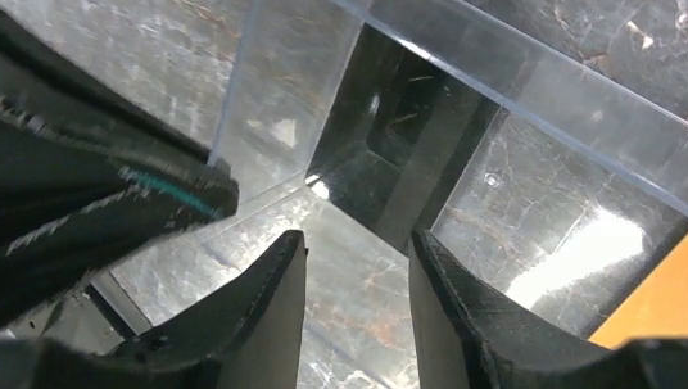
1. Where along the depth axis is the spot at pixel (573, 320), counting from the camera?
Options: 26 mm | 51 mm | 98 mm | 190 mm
190 mm
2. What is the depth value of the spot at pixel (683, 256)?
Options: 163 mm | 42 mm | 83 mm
163 mm
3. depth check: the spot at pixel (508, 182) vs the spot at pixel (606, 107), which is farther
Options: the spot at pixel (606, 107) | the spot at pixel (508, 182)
the spot at pixel (508, 182)
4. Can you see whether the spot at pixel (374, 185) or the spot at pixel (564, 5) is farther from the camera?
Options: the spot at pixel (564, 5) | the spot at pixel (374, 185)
the spot at pixel (374, 185)
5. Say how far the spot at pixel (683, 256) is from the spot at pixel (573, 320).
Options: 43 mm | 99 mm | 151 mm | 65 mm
43 mm
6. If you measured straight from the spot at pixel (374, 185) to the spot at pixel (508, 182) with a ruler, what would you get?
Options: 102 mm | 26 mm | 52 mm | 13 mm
52 mm
